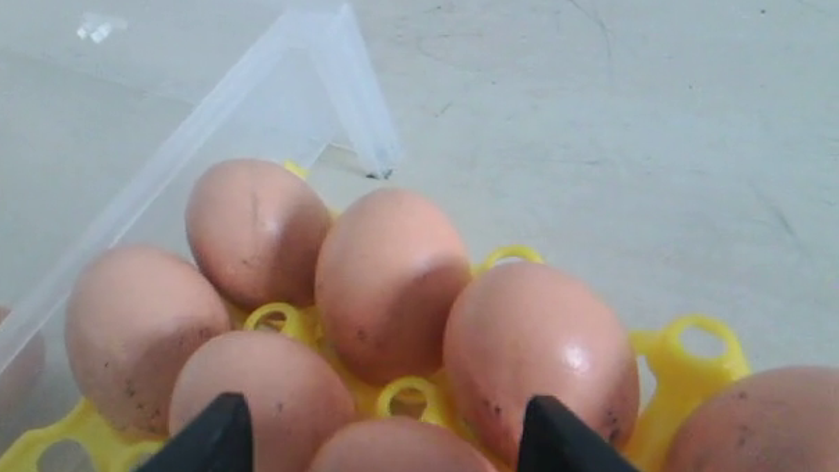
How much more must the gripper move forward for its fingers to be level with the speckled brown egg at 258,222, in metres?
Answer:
The speckled brown egg at 258,222 is 0.082 m ahead.
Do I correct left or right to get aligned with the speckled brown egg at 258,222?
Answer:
It's left for the speckled brown egg at 258,222.
